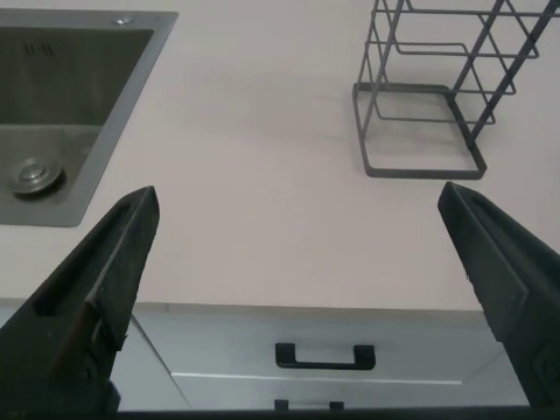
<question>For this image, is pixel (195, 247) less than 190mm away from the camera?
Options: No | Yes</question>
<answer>No</answer>
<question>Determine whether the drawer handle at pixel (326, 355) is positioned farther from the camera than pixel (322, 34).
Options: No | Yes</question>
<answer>No</answer>
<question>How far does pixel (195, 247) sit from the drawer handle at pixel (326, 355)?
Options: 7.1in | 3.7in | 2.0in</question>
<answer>7.1in</answer>
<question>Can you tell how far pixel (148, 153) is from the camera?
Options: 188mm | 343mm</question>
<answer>343mm</answer>
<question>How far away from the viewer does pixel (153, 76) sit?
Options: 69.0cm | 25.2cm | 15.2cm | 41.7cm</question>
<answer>41.7cm</answer>
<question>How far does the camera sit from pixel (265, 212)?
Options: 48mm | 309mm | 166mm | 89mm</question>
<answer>309mm</answer>
